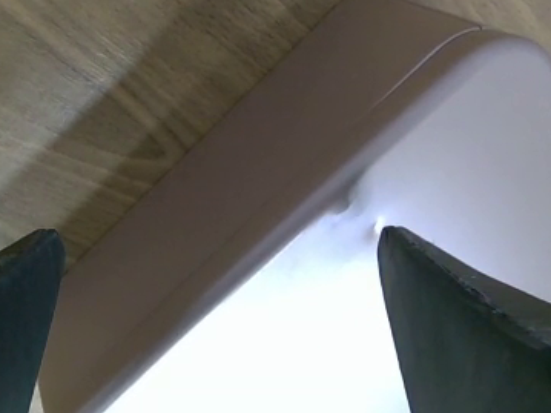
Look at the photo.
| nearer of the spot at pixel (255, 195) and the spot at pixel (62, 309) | the spot at pixel (255, 195) |
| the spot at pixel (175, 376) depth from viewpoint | 15.8cm |
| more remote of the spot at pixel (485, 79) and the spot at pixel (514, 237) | the spot at pixel (514, 237) |
